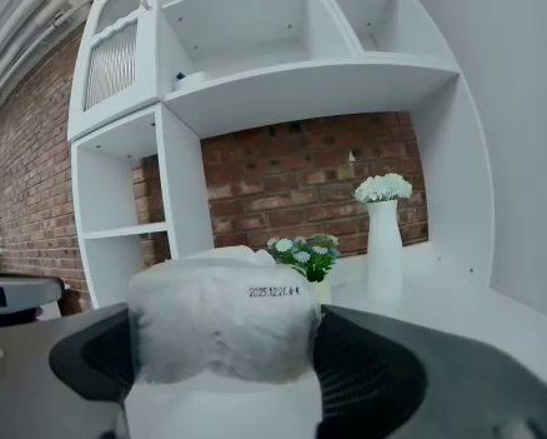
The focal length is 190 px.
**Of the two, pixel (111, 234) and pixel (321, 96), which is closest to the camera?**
Pixel (111, 234).

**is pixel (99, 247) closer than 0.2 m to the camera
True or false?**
False.

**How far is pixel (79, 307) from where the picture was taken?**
0.628 m.

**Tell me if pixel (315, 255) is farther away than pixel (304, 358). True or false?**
True.

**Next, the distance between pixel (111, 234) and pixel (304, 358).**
0.424 m.

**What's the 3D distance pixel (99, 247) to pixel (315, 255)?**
0.536 m.

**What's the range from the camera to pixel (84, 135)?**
0.284 m.

